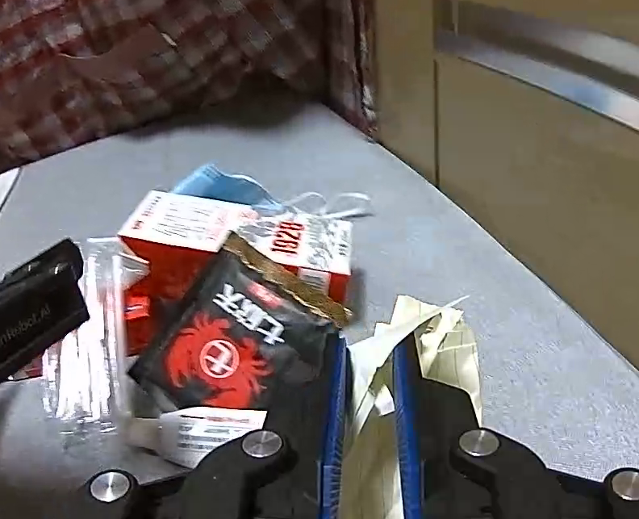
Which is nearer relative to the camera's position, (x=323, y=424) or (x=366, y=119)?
(x=323, y=424)

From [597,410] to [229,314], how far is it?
17.3cm

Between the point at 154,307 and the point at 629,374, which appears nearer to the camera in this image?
the point at 629,374

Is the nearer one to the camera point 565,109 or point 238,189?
point 565,109

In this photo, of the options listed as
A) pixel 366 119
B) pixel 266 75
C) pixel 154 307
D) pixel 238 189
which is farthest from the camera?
pixel 266 75

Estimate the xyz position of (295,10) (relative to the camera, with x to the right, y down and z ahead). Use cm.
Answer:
(-2.6, -22.7, 41.6)

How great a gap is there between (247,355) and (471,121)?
196 mm

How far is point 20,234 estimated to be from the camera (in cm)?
39.3

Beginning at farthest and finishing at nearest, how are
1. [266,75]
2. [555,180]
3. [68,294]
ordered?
[266,75]
[555,180]
[68,294]

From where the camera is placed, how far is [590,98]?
19.2 cm

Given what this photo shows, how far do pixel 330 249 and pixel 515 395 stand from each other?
0.379 ft

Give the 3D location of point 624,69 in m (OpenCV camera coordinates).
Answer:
(0.127, -0.079, 0.168)

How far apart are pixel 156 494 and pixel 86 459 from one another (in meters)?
0.171

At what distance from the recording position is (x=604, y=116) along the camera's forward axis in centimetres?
18.7

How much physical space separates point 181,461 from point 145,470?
2.0 centimetres

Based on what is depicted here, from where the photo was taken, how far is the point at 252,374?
0.212m

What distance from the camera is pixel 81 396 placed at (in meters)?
0.221

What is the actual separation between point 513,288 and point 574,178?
0.240ft

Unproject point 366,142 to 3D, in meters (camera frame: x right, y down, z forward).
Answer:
(0.042, -0.104, 0.434)

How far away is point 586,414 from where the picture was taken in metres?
0.190

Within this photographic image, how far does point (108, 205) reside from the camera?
413 mm

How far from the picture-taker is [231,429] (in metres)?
0.201

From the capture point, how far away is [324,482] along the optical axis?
7.2cm
